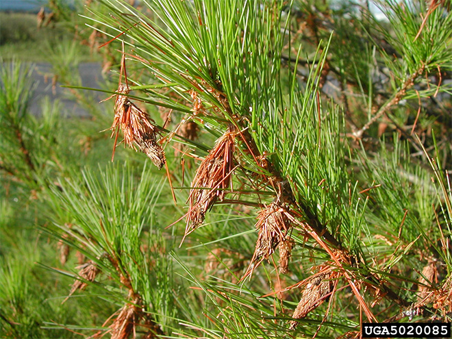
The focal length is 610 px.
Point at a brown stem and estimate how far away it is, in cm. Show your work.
Location: (391, 102)
Endpoints: (356, 137), (424, 66)
Size in the image = sqrt((424 - 356)**2 + (137 - 66)**2) = 98 px
Actual size ~ 6.5 cm
Depth = focal length * actual size / size in the image = 610 * 6.5 / 98 = 40.5 cm
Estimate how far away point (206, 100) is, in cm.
29.0
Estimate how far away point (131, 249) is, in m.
0.37
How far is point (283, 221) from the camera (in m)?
0.28
